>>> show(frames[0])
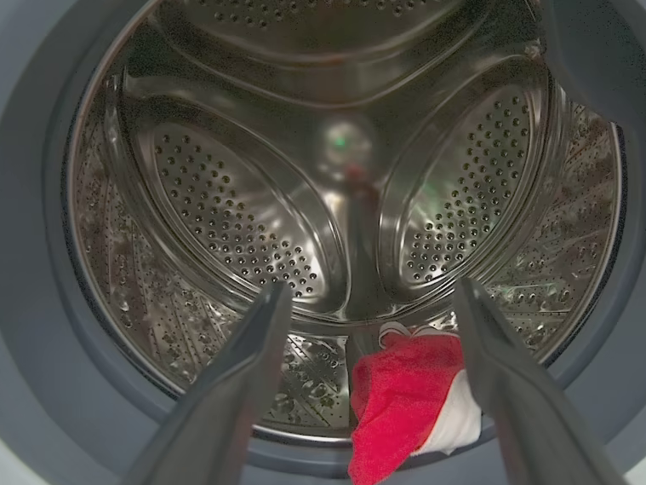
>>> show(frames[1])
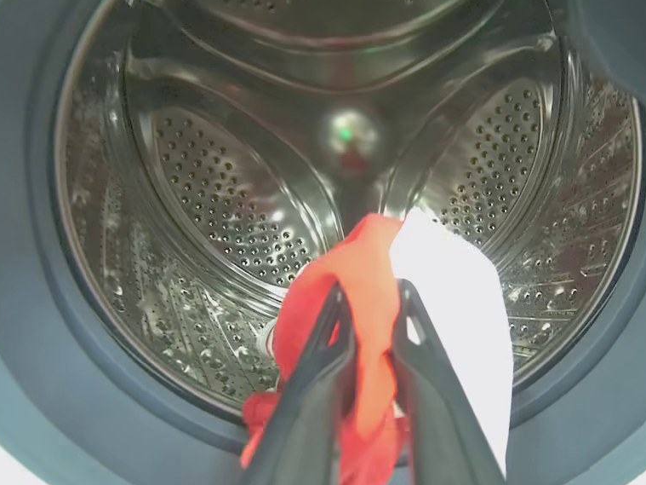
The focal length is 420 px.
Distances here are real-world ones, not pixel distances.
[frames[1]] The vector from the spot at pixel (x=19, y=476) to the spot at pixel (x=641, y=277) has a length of two hundred seventy-three millimetres.
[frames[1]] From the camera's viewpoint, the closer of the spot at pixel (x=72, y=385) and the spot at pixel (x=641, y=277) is the spot at pixel (x=641, y=277).
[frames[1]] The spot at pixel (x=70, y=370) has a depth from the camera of two hundred twelve millimetres.
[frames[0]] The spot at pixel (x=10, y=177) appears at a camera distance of one hundred fifty-six millimetres.
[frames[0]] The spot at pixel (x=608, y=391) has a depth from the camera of one hundred eighty-six millimetres.
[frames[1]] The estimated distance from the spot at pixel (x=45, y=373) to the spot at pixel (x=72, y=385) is seventeen millimetres.
